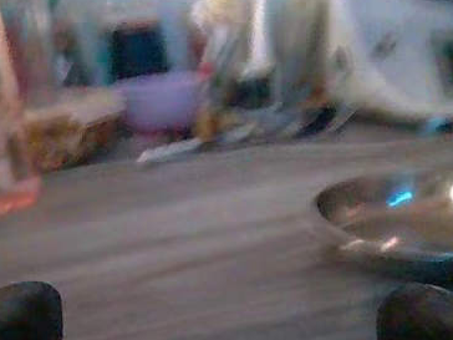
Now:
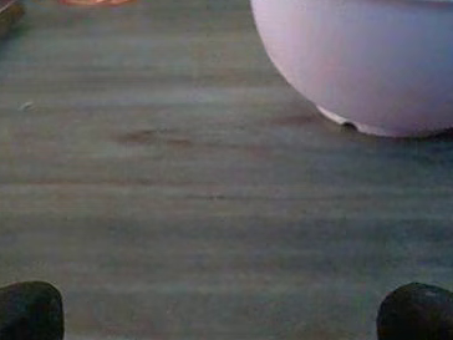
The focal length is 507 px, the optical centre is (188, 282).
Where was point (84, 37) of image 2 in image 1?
[1, 240]
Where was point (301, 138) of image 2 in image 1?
[170, 285]
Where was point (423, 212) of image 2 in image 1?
[253, 318]
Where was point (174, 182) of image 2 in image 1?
[85, 333]
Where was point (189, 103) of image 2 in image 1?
[89, 276]
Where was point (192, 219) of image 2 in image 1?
out of view
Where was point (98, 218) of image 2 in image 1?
out of view
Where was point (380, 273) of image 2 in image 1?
out of view
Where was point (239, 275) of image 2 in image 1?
out of view
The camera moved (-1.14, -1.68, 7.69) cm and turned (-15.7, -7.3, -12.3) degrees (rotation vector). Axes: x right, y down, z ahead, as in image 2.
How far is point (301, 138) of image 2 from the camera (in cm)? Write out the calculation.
Same point in image 1: (170, 285)
Lens distortion: small
Corrected for the turn = (170, 285) rotated by (15.7, 7.3, 12.3) degrees = (250, 146)
Shift in x = 250 - 301 = -51 px
Pixels from centre = 250 - 188 = 62 px
Depth = (focal length * move right - pixels from centre * move ahead) / shift = (507 * (-1.14) - 62 * 7.69) / (-51) = (-577.98 - 476.78) / (-51) = -1054.76 / (-51) = 20.7 cm
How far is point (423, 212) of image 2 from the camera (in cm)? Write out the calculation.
Same point in image 1: (253, 318)
Lens distortion: small
Corrected for the turn = (253, 318) rotated by (15.7, 7.3, 12.3) degrees = (327, 199)
Shift in x = 327 - 423 = -96 px
Pixels from centre = 327 - 188 = 139 px
Depth = (focal length * move right - pixels from centre * move ahead) / shift = (507 * (-1.14) - 139 * 7.69) / (-96) = (-577.98 - 1068.91) / (-96) = -1646.89 / (-96) = 17.2 cm
